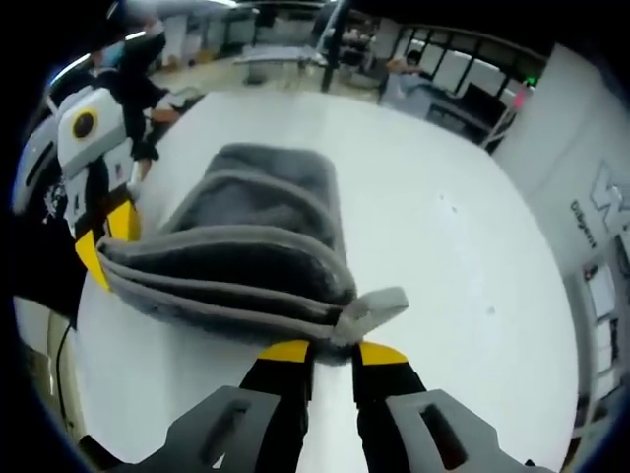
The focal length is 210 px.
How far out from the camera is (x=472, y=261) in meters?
0.282

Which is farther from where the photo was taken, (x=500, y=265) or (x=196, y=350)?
(x=500, y=265)

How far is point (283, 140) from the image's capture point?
13.57 inches

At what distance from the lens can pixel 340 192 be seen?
292 mm

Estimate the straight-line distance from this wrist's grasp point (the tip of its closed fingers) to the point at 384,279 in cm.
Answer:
11.7

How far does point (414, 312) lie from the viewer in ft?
0.705

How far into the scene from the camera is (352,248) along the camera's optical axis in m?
0.245

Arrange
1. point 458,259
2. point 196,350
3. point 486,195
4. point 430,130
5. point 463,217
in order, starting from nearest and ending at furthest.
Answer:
point 196,350
point 458,259
point 463,217
point 486,195
point 430,130

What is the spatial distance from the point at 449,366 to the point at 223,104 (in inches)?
27.39

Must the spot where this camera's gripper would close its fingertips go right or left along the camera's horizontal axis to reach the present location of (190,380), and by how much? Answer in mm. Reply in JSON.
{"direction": "left", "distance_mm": 135}

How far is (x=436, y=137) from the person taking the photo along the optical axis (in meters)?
0.569

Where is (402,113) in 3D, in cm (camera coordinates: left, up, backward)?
(-27.1, 47.0, -61.5)

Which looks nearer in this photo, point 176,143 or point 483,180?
point 176,143

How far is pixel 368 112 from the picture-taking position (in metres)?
0.527

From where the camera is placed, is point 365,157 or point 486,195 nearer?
point 365,157

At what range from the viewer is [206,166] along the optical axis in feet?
0.897

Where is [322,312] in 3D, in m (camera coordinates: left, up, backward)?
(0.003, -0.039, -0.114)

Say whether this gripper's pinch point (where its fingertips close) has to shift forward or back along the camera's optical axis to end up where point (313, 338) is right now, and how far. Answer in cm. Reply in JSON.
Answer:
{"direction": "back", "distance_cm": 2.8}

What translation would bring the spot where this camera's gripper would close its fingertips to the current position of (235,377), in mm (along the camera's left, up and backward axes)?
(92, -62, -16)

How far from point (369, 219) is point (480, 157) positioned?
29.62 inches

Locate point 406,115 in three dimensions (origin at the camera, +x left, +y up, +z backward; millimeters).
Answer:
(-286, 465, -617)

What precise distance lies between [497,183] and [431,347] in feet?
2.199

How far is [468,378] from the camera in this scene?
6.90 inches

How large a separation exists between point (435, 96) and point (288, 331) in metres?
2.453

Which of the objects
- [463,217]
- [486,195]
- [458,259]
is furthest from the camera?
[486,195]

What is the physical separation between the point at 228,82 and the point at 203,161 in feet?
12.011

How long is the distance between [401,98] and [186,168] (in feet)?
8.358
